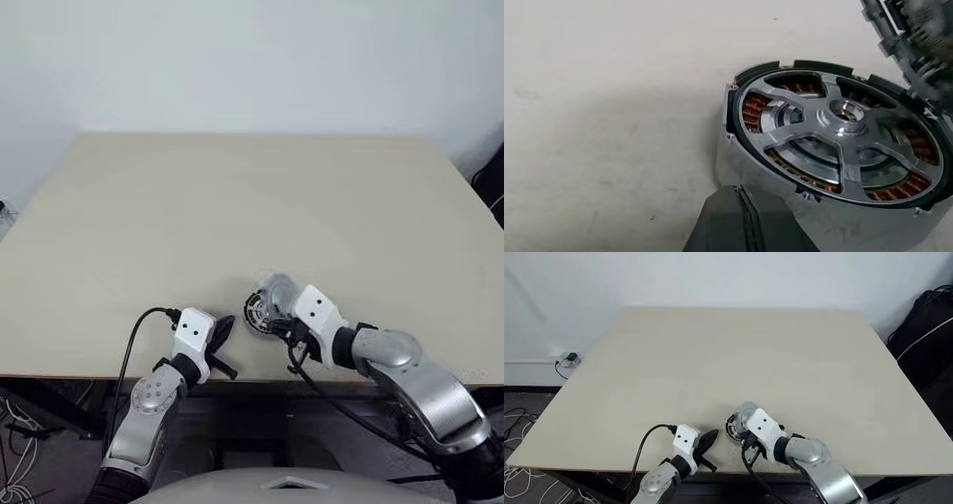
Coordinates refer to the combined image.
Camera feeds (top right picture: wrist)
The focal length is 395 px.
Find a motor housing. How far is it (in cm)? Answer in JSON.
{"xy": [840, 229], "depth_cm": 12.2}
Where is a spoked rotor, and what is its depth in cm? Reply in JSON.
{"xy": [845, 133], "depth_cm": 13.8}
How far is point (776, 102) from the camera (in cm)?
15.2
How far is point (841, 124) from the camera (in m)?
0.141
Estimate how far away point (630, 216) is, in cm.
14.3
